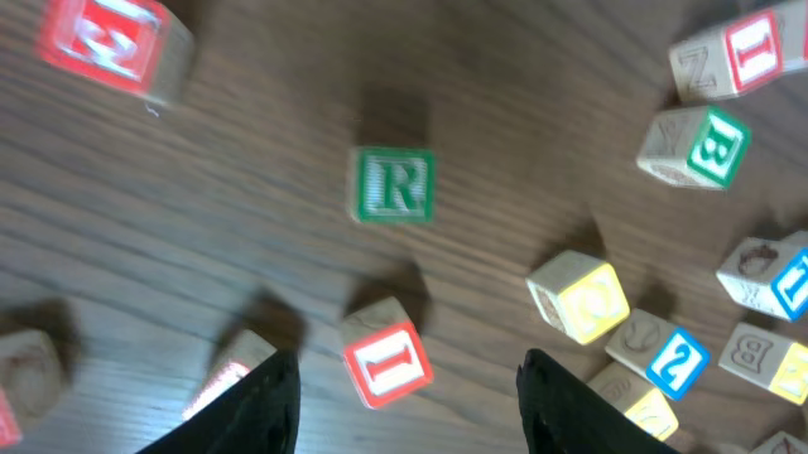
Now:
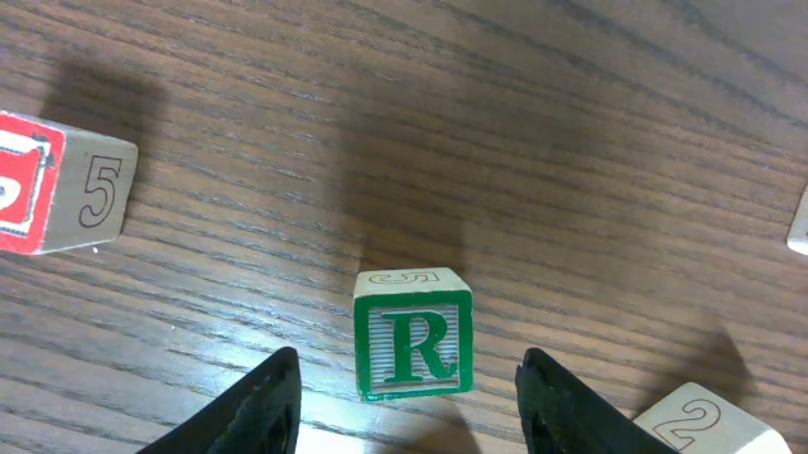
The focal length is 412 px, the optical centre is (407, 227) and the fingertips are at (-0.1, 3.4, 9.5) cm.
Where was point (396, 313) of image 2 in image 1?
[386, 162]
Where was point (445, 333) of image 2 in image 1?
[417, 177]
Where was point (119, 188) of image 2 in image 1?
[180, 63]
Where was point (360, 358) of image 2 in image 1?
[361, 191]
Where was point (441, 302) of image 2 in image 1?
[416, 158]
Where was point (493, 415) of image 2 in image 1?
[437, 263]
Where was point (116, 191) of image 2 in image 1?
[178, 64]
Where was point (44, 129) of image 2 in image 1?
[157, 8]
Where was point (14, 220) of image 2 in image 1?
[132, 69]
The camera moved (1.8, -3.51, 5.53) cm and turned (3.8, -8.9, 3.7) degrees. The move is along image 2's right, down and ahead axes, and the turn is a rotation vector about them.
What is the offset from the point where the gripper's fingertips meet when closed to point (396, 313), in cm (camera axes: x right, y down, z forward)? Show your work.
In image 1: (386, 162)
Lens distortion: small
Without the rotation = (386, 162) rotated by (-3.8, 8.9, -3.7) degrees = (447, 189)
Disparity in y = 189 - 313 = -124 px
Pixels from centre = 189 - 227 = -38 px
Depth = (focal length · move down - pixels from centre · move ahead) / disparity = (412 · (-3.51) - (-38) · 5.53) / (-124) = (-1446.12 - (-210.14)) / (-124) = -1235.98 / (-124) = 10.0 cm
Right of the camera = (x - centre x) · depth / focal length = (396 - 407) · 10.0 / 412 = -0.3 cm
Down from the camera = (y - centre y) · depth / focal length = (313 - 227) · 10.0 / 412 = 2.1 cm
From the fingertips = (right, down, depth) - fingertips = (-0.3, 2.1, 10.0) - (-0.1, 3.4, 9.5) = (-0.2, -1.3, 0.5) cm
Is that point where the fingertips would close? maybe
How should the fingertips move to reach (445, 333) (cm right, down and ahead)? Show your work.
In image 1: (417, 177)
Lens distortion: small
Without the rotation = (417, 177) rotated by (-3.8, 8.9, -3.7) degrees = (479, 201)
Disparity in y = 201 - 333 = -132 px
Pixels from centre = 201 - 227 = -26 px
Depth = (focal length · move down - pixels from centre · move ahead) / disparity = (412 · (-3.51) - (-26) · 5.53) / (-132) = (-1446.12 - (-143.78)) / (-132) = -1302.34 / (-132) = 9.9 cm
Right of the camera = (x - centre x) · depth / focal length = (445 - 407) · 9.9 / 412 = 0.9 cm
Down from the camera = (y - centre y) · depth / focal length = (333 - 227) · 9.9 / 412 = 2.5 cm
From the fingertips = (right, down, depth) - fingertips = (0.9, 2.5, 9.9) - (-0.1, 3.4, 9.5) = (1.0, -0.9, 0.4) cm
Is that point where the fingertips would close? maybe
